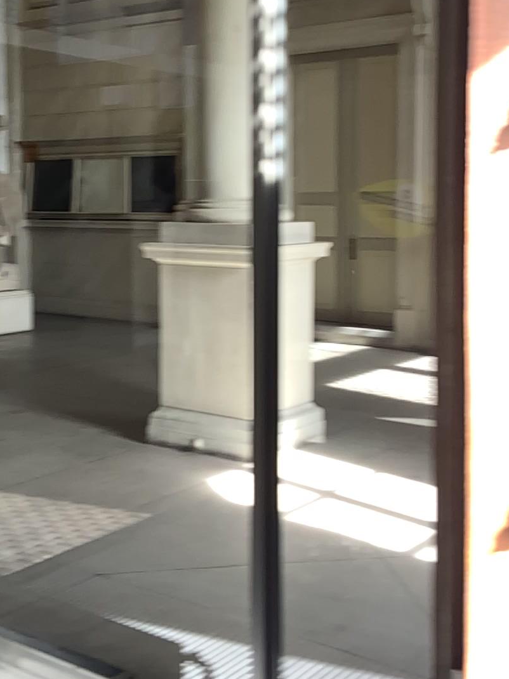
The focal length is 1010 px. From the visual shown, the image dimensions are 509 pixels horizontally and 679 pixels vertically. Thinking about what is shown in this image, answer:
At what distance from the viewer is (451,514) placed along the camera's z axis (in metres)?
1.37

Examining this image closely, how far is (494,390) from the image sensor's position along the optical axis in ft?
4.32

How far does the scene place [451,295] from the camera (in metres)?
1.33

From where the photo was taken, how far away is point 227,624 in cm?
393

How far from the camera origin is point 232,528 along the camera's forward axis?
4.93 metres

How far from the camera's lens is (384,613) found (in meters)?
4.07

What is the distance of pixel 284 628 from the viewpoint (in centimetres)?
387

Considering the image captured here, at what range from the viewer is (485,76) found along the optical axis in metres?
1.26
